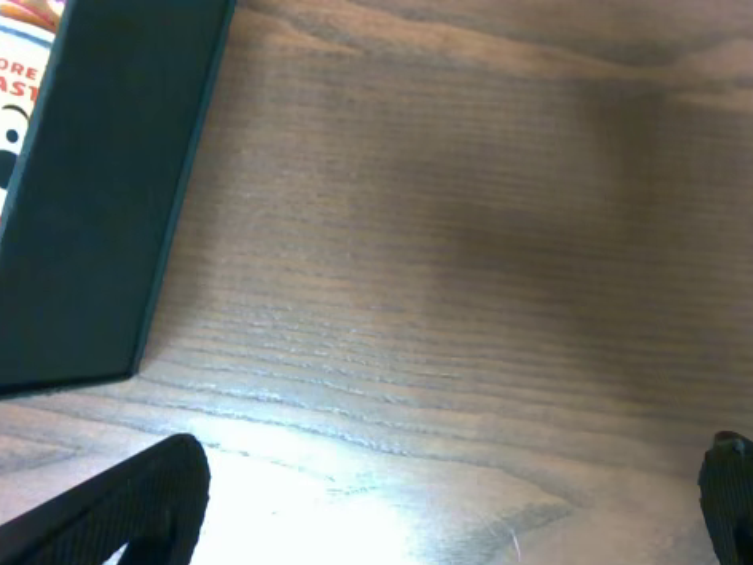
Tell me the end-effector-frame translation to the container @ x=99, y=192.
Left 11.4 centimeters, up 2.9 centimeters and forward 9.2 centimeters.
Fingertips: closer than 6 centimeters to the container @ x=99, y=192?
No.
